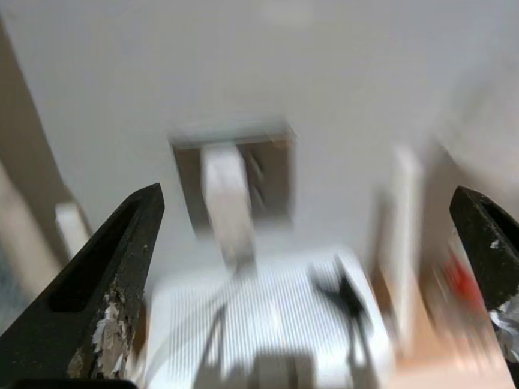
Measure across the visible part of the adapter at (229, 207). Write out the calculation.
Physical span: about 2.9 cm
Edges: (207, 211), (250, 205)
Apparent span = sqrt((250 - 207)^2 + (211 - 205)^2) = 43 px
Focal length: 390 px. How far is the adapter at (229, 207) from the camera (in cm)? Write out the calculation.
Distance = focal length * physical span / apparent span = 390 * 2.9 / 43 = 26.3 cm
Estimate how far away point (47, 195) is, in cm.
28.6
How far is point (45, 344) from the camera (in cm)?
6.8
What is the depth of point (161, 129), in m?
0.27
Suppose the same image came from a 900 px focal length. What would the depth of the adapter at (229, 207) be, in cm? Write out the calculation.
Distance = focal length * physical span / apparent span = 900 * 2.9 / 43 = 60.7 cm
